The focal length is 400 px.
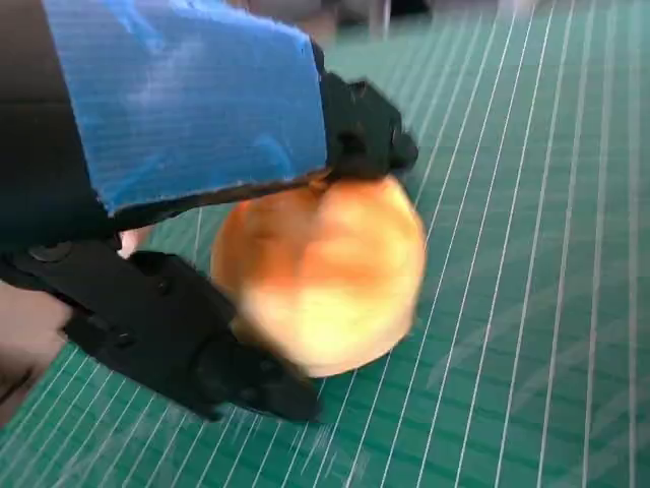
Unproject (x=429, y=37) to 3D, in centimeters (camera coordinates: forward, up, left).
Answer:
(26.6, 14.1, -7.1)

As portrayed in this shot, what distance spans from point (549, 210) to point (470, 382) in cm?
7.6

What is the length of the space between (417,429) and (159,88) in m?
0.115

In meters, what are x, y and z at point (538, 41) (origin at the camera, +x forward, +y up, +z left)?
(0.222, 0.116, -0.121)

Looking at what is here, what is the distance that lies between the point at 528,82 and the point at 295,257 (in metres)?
0.169

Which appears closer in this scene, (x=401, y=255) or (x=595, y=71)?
(x=401, y=255)

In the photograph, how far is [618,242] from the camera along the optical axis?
137 millimetres

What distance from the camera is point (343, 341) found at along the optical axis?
11.6 cm

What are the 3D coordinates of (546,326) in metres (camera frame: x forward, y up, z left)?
(0.128, -0.026, -0.072)

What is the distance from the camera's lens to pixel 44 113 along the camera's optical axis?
0.163 ft

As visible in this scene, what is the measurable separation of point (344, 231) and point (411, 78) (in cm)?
16.3

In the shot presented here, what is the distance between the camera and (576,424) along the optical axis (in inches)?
4.31

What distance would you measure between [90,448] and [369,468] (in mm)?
115

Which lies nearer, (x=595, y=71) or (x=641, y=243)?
(x=641, y=243)

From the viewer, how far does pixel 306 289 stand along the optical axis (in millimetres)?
113

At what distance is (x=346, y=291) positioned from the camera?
0.374ft

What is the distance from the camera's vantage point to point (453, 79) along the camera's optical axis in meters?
0.227

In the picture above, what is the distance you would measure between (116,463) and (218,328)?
0.104 metres

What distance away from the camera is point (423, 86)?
0.233 metres

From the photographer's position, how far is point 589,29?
212 millimetres

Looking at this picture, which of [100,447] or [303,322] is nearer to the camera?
[303,322]
